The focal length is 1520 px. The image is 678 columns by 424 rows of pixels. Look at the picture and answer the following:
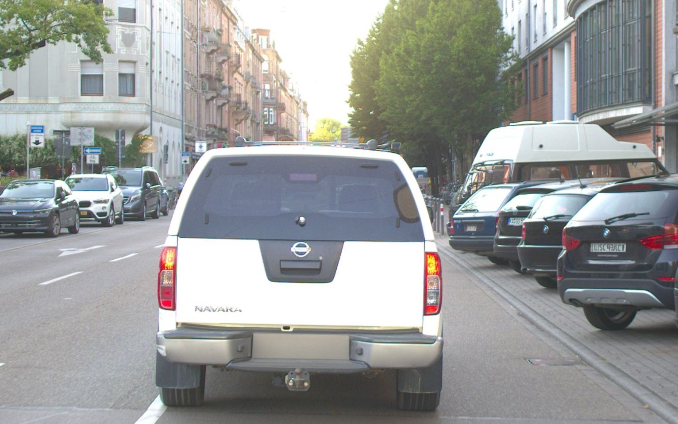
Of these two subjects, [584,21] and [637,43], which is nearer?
[637,43]

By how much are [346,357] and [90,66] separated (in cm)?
6734

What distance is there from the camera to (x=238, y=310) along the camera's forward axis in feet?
28.9

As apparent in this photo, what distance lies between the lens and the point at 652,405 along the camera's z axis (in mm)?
10803

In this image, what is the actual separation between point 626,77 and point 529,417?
1481 inches

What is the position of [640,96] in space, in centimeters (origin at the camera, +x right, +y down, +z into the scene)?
(900, -343, 4525)

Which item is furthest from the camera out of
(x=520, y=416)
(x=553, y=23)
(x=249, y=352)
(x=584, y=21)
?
(x=553, y=23)

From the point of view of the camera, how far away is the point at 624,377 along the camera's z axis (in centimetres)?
1222

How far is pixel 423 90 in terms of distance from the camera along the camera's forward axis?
70.4 metres

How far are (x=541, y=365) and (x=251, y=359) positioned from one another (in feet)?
16.0

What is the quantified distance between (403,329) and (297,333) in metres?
0.62

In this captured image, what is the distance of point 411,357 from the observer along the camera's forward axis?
8.76 m

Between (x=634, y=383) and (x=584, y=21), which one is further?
(x=584, y=21)

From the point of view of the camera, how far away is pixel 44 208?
1476 inches

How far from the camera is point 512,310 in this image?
18.4m

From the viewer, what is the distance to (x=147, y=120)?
75.5 meters

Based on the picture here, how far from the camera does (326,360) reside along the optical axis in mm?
8858

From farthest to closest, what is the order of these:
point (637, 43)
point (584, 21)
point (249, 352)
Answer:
point (584, 21)
point (637, 43)
point (249, 352)

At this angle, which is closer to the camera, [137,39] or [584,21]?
[584,21]

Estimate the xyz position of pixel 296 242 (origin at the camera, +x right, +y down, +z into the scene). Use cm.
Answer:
(-25, 18, 882)

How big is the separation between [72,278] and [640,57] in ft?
88.1

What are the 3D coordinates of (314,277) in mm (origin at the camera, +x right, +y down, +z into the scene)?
(-144, 381, 8858)

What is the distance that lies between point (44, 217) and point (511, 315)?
72.0 feet
